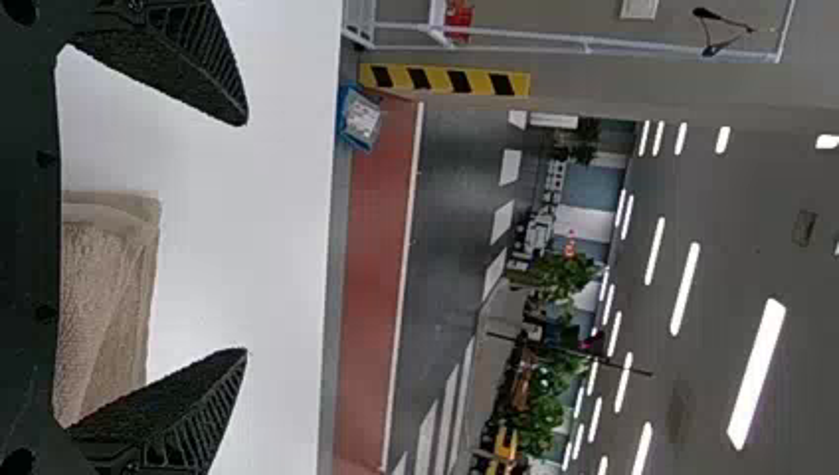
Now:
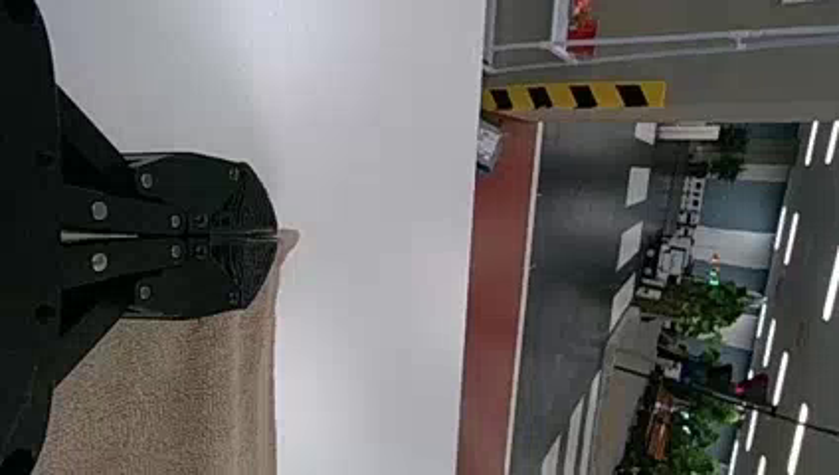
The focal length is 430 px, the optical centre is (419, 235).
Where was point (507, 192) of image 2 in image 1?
[388, 170]
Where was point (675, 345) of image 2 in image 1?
[537, 310]
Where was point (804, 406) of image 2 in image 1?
[629, 355]
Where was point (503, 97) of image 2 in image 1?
[384, 75]
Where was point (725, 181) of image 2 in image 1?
[581, 165]
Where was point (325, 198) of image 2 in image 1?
[160, 186]
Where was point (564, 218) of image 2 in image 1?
[443, 196]
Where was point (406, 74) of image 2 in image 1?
[255, 58]
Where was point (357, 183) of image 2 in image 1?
[199, 169]
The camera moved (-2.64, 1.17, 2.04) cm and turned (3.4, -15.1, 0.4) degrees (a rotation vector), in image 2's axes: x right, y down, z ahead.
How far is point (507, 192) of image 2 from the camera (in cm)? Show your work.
In image 1: (388, 170)
Lens distortion: small
Corrected for the turn = (388, 170) rotated by (-3.4, 15.1, -0.4) degrees = (502, 195)
Disparity in x = 502 - 507 = -5 px, too small to triangulate
Estimated depth ~ 264.1 cm
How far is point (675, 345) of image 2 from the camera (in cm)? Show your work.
In image 1: (537, 310)
Lens distortion: small
Corrected for the turn = (537, 310) rotated by (-3.4, 15.1, -0.4) degrees = (675, 346)
Disparity in y = 346 - 345 = 1 px, too small to triangulate
Estimated depth ~ 1116.9 cm
